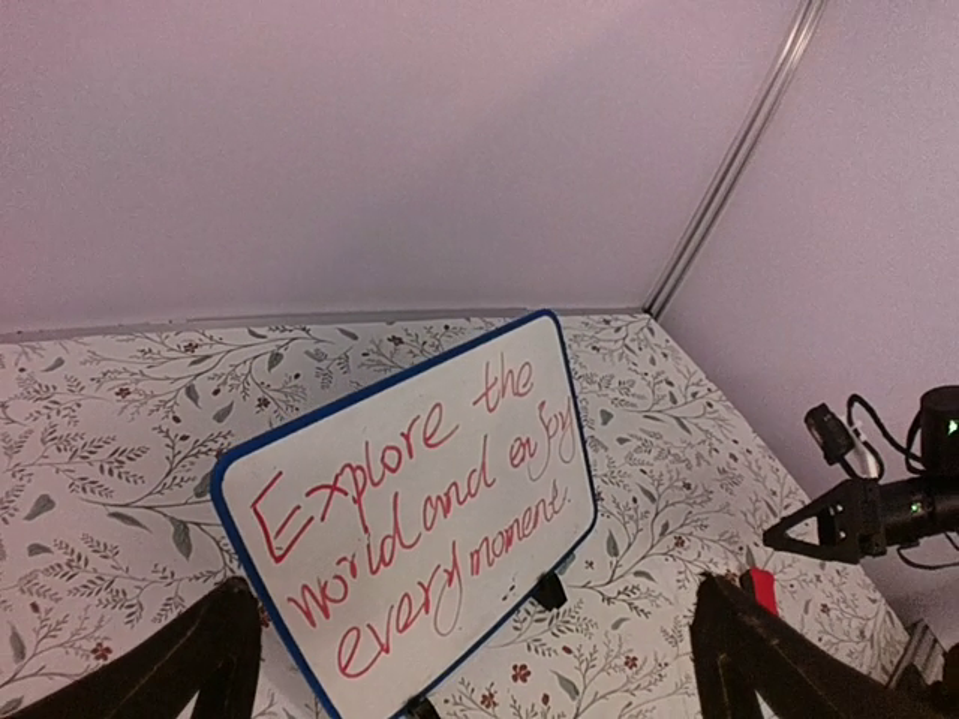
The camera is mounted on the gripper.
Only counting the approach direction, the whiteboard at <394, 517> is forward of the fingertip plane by 15.6 centimeters.
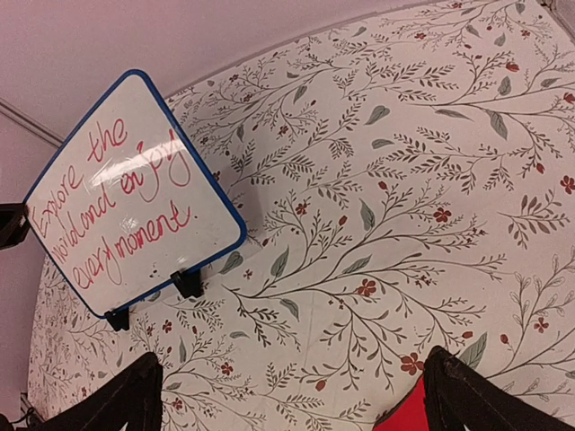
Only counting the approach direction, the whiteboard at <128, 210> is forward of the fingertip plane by 21.4 centimeters.
